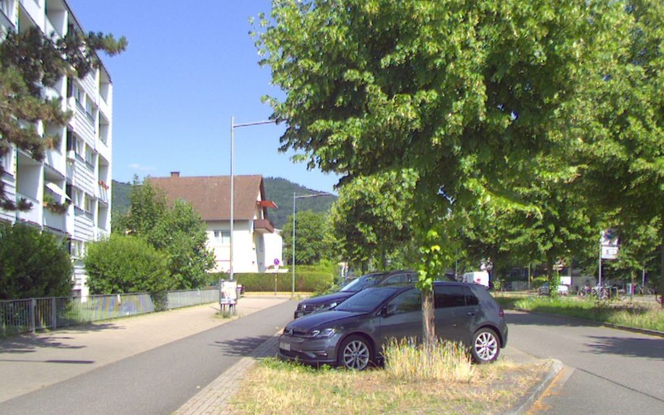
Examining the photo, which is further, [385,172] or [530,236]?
[530,236]

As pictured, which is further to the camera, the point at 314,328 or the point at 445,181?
the point at 314,328

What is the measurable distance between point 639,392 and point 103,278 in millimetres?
19174

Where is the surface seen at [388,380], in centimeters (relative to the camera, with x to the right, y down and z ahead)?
(73, 221, 896)

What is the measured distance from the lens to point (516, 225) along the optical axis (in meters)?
31.2

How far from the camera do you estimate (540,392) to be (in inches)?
340

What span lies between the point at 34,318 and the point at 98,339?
87.0 inches

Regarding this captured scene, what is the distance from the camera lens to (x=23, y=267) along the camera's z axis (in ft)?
51.8

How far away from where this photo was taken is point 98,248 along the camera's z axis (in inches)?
954

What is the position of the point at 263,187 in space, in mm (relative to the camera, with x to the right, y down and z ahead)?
(-7307, -2040, 71490)

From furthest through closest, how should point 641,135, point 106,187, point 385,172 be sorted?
point 106,187, point 641,135, point 385,172

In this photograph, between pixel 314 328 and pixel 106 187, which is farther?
pixel 106 187

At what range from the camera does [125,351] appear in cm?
1198

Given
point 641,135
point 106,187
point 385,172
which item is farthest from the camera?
point 106,187

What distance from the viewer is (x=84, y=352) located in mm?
11638

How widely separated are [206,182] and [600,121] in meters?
52.8

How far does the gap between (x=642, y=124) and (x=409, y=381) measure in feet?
40.9

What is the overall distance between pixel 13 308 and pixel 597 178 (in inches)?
631

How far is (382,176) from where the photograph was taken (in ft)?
28.3

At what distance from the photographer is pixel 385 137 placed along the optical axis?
8827 mm

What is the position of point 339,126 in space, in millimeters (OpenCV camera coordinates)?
(64, -1029, 9230)

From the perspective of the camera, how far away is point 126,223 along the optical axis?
27.6 metres

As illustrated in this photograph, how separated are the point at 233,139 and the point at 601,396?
19.2 m
